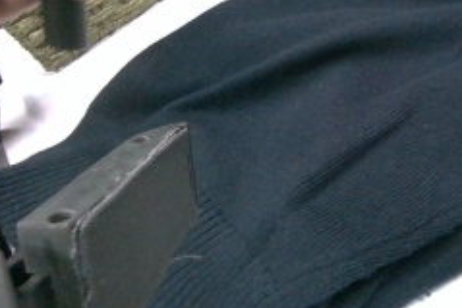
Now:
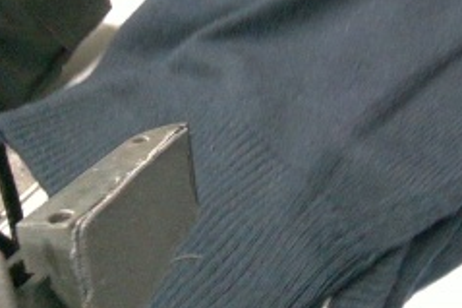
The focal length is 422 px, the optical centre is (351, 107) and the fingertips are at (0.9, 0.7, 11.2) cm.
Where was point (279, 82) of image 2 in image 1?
[236, 152]
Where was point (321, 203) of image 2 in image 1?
[255, 266]
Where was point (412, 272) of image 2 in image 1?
out of view
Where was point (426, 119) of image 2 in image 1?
[352, 192]
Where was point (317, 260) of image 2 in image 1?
out of view
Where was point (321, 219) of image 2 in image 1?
[253, 280]
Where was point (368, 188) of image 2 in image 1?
[295, 253]
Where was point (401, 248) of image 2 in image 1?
[318, 307]
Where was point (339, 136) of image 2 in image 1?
[276, 206]
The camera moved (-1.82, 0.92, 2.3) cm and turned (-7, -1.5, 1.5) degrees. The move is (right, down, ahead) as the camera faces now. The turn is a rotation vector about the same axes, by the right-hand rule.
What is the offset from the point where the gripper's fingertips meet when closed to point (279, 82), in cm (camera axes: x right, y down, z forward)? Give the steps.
Match in image 1: (236, 152)
Lens distortion: small
With the camera's turn undone = (236, 152) rotated by (7, 1.5, -1.5) degrees = (249, 103)
Shift in x = 249 - 279 = -30 px
Pixels from centre = 249 - 351 = -102 px
Depth = (focal length * move right - pixels from centre * move ahead) / shift = (422 * (-1.82) - (-102) * 2.3) / (-30) = (-768.04 - (-234.6)) / (-30) = -533.44 / (-30) = 17.8 cm
Right of the camera = (x - centre x) * depth / focal length = (279 - 351) * 17.8 / 422 = -3.0 cm
Down from the camera = (y - centre y) * depth / focal length = (82 - 107) * 17.8 / 422 = -1.1 cm
Offset = (right, down, depth) - fingertips = (-3.0, -1.1, 17.8) - (0.9, 0.7, 11.2) = (-3.9, -1.8, 6.6) cm
Between the fingers? no
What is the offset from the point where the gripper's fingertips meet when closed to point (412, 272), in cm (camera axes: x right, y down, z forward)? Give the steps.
Match in image 1: out of view, so can't triangulate
Depth by eye ≈ 12.8 cm
Right of the camera = (x - centre x) * depth / focal length = (412 - 351) * 12.8 / 422 = 1.9 cm
Down from the camera = (y - centre y) * depth / focal length = (272 - 107) * 12.8 / 422 = 5.0 cm
Offset = (right, down, depth) - fingertips = (1.9, 5.0, 12.8) - (0.9, 0.7, 11.2) = (1.0, 4.3, 1.6) cm
Between the fingers? no
